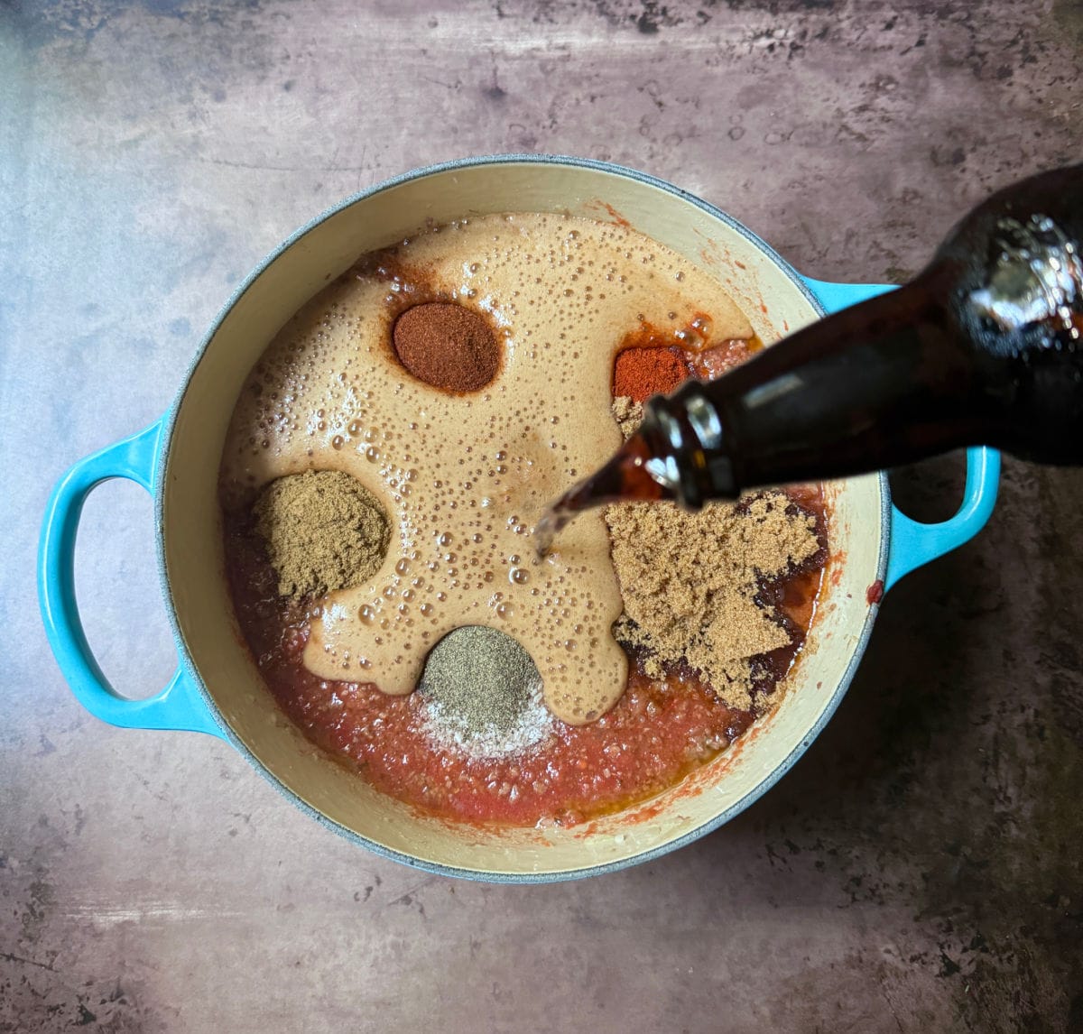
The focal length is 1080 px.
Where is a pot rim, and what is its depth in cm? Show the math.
Position in the image: (289, 792)
Edge pixels: (370, 186), (619, 868)
Size in the image = √((619 − 370)² + (868 − 186)²) = 726 px
True size ≈ 26.5 cm
Depth = focal length × true size ÷ size in the image = 1080 × 26.5 ÷ 726 = 39.4 cm
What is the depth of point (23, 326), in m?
0.494
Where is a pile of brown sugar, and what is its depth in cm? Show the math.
Position in the image: (703, 579)
Edge pixels: (640, 406), (733, 707)
Size in the image = √((733 − 640)² + (707 − 406)²) = 315 px
True size ≈ 12.3 cm
Depth = focal length × true size ÷ size in the image = 1080 × 12.3 ÷ 315 = 42.2 cm
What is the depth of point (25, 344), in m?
0.494
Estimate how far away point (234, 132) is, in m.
0.493
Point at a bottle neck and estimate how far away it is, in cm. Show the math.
Position in the image: (827, 400)
Edge pixels: (648, 465), (973, 351)
Size in the image = √((973 − 648)² + (465 − 351)²) = 344 px
True size ≈ 8.2 cm
Depth = focal length × true size ÷ size in the image = 1080 × 8.2 ÷ 344 = 25.7 cm
